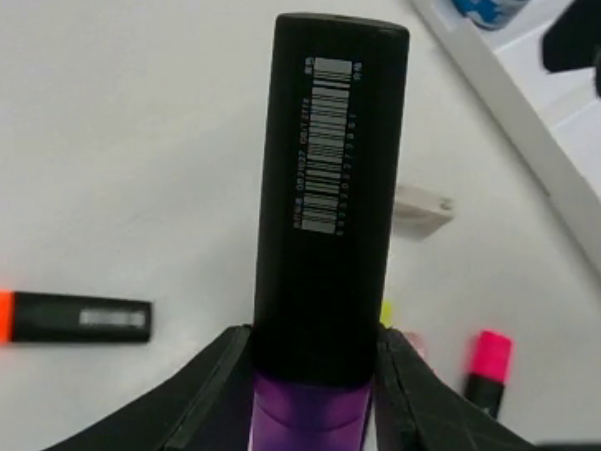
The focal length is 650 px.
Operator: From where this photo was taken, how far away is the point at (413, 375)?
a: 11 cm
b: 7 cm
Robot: a
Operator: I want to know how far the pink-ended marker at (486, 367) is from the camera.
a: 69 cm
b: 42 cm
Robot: b
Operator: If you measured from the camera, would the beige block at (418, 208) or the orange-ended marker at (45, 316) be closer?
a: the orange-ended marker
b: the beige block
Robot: a
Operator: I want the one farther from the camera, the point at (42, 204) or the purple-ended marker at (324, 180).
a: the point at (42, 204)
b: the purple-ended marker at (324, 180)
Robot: a
